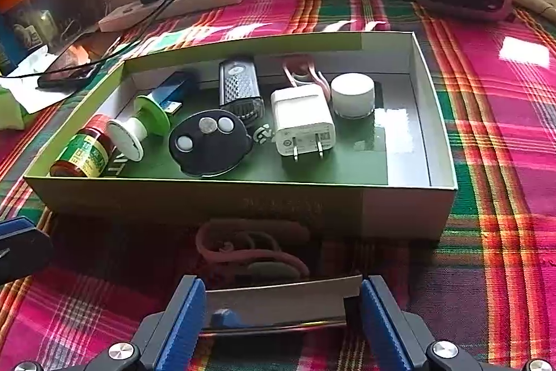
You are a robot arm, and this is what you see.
Using a camera-centered coordinate system with x right, y down, z forward, where is the small white puck, in cm? -> (4.5, -6.0, 19.3)
Estimate the camera-relative 3D coordinates of the white charger. Units: cm. Axes: x right, y down, z forward. -> (1.3, -4.0, 18.1)
Could you estimate the x, y, z coordinates of the black key fob relative to the camera? I'd like them in cm, and the axes are x right, y down, z forward. -> (-4.0, -3.0, 18.8)
